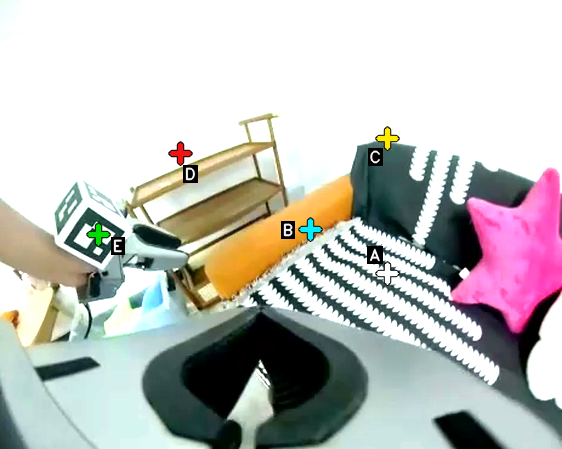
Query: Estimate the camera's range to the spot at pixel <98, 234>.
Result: approx. 0.145 metres
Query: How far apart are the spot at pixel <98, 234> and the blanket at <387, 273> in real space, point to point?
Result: approx. 0.633 metres
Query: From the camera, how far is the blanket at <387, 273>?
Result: approx. 0.495 metres
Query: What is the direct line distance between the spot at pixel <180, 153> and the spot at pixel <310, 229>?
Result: approx. 0.790 metres
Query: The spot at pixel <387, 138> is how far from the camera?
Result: approx. 0.571 metres
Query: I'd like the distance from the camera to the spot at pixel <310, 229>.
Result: approx. 0.567 metres
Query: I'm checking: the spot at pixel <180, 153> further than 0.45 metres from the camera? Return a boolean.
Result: true
